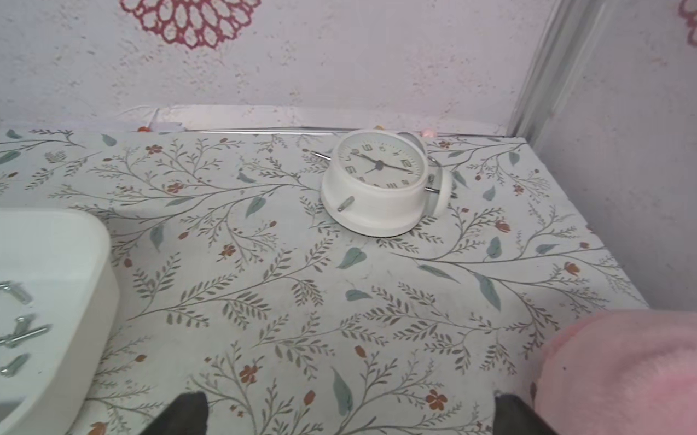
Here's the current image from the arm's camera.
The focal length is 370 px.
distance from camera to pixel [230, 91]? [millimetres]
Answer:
Close to 489 mm.
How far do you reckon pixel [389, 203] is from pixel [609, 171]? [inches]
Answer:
Approximately 10.9 in.
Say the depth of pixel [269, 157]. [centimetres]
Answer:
It's about 44.6 cm away.
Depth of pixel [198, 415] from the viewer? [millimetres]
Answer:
94 mm or so.
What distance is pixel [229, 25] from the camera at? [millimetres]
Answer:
That's 437 mm.
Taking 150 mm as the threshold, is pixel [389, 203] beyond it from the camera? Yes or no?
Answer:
yes
